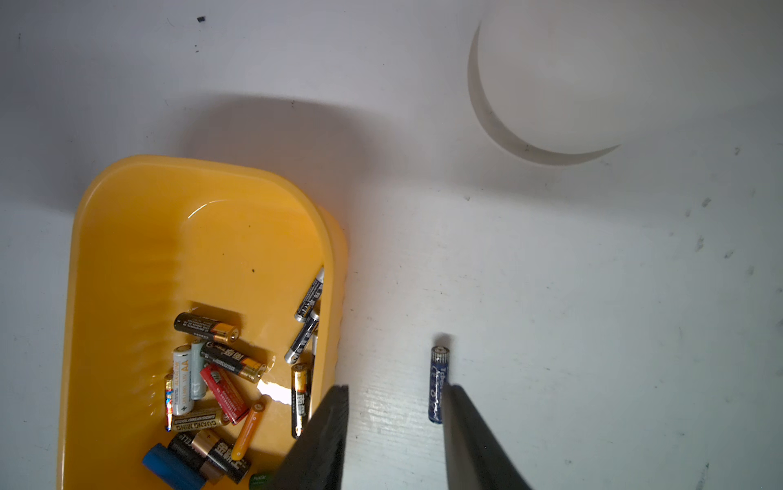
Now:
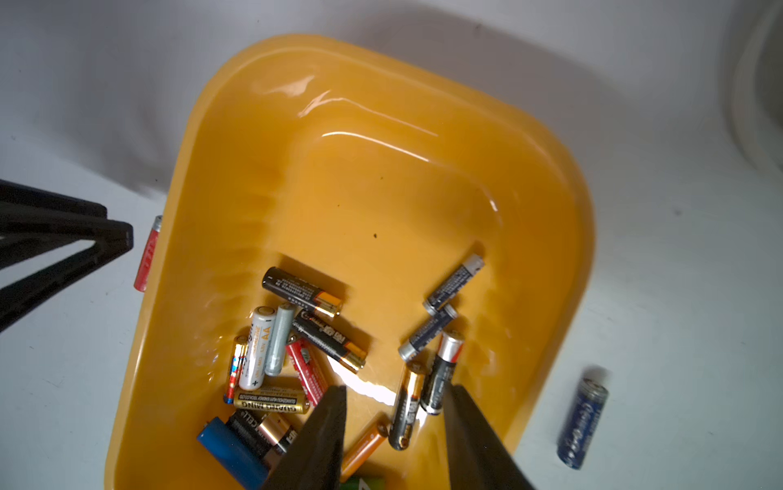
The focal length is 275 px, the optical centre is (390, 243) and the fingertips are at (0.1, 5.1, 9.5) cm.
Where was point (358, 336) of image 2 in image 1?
[255, 352]
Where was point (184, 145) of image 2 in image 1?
[73, 247]
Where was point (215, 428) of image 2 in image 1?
[157, 452]
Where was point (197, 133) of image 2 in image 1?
[80, 237]
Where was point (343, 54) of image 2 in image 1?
[167, 164]
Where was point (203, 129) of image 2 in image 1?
[84, 233]
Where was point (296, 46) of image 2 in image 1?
[131, 164]
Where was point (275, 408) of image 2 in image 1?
[201, 425]
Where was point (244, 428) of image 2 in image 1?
[181, 447]
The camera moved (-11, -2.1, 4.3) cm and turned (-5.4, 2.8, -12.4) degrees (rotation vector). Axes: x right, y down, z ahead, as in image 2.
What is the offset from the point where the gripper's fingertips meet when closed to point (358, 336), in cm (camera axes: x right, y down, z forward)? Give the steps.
Same point in image 1: (255, 352)
Lens distortion: small
With the camera's turn undone = (255, 352) rotated by (5.4, -2.8, 12.4) degrees = (224, 293)
Disparity in x = 224 - 358 = -134 px
Pixels from centre = 224 - 390 = -166 px
Depth = (focal length * move right - pixels from centre * move ahead) / disparity = (275 * (-11) - (-166) * 4.3) / (-134) = (-3025 - (-713.8)) / (-134) = -2311.2 / (-134) = 17.2 cm
Right of the camera ~ -2.0 cm
Down from the camera ~ 5.4 cm
From the fingertips = (right, down, depth) - fingertips = (-2.0, 5.4, 17.2) - (0.1, 5.1, 9.5) = (-2.1, 0.3, 7.7) cm
Between the fingers? no
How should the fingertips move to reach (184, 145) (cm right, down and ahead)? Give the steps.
Same point in image 1: (73, 247)
Lens distortion: small
With the camera's turn undone = (73, 247) rotated by (5.4, -2.8, 12.4) degrees = (45, 146)
Disparity in x = 45 - 184 = -139 px
Pixels from centre = 45 - 390 = -345 px
Depth = (focal length * move right - pixels from centre * move ahead) / disparity = (275 * (-11) - (-345) * 4.3) / (-139) = (-3025 - (-1483.5)) / (-139) = -1541.5 / (-139) = 11.1 cm
Right of the camera ~ -8.3 cm
Down from the camera ~ -3.7 cm
From the fingertips = (right, down, depth) - fingertips = (-8.3, -3.7, 11.1) - (0.1, 5.1, 9.5) = (-8.4, -8.8, 1.6) cm
Between the fingers? no
